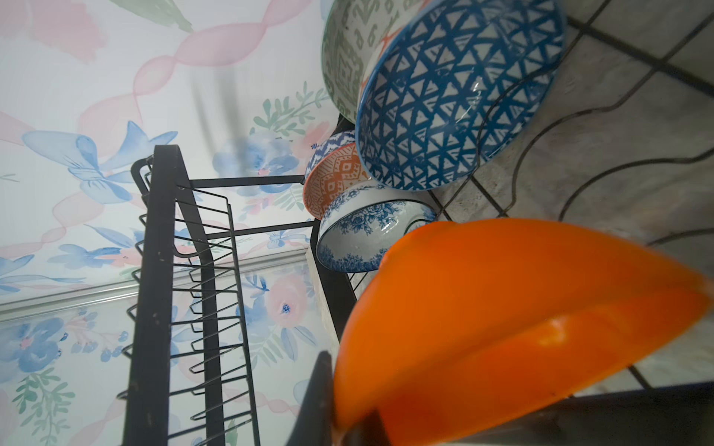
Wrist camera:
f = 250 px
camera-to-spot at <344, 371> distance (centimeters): 7.1
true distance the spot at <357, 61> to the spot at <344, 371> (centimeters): 18.3
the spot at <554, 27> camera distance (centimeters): 12.2
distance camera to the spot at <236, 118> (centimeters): 32.8
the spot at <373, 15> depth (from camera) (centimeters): 15.0
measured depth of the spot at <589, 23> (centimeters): 12.3
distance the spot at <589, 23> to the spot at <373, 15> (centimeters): 10.8
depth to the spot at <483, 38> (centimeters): 15.6
